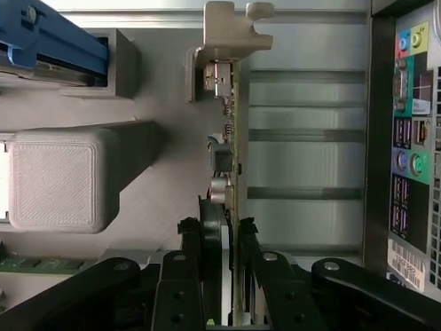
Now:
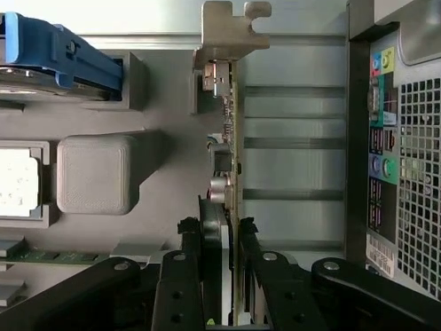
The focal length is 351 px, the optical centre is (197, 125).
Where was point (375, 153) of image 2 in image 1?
[401, 146]
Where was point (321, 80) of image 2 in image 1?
[338, 63]
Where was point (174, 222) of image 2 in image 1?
[172, 223]
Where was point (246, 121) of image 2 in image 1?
[250, 110]
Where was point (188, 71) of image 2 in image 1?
[185, 54]
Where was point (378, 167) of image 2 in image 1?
[404, 163]
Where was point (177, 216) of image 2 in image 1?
[174, 217]
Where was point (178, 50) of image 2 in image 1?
[175, 28]
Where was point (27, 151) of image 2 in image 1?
[1, 145]
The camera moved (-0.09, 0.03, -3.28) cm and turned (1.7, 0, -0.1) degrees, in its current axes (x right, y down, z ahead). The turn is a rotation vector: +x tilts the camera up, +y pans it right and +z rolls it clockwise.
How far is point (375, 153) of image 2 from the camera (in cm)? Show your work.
Match in image 1: (401, 146)
Lens distortion: small
Without the rotation = (401, 146) rotated by (-1.7, 0, 0.1) degrees = (401, 157)
Shift in x = 401 − 375 = 26 px
Pixels from centre = 401 − 197 = 204 px
Depth = (focal length × move right − pixels from centre × move ahead) ÷ shift = (351 × (-0.09) − 204 × (-3.28)) ÷ 26 = (-31.59 − (-669.12)) ÷ 26 = 637.53 ÷ 26 = 24.5 cm
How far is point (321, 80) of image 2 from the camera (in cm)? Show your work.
Match in image 1: (338, 63)
Lens distortion: small
Without the rotation = (338, 63) rotated by (-1.7, 0, 0.1) degrees = (337, 74)
Shift in x = 337 − 321 = 16 px
Pixels from centre = 337 − 197 = 140 px
Depth = (focal length × move right − pixels from centre × move ahead) ÷ shift = (351 × (-0.09) − 140 × (-3.28)) ÷ 16 = (-31.59 − (-459.2)) ÷ 16 = 427.61 ÷ 16 = 26.7 cm
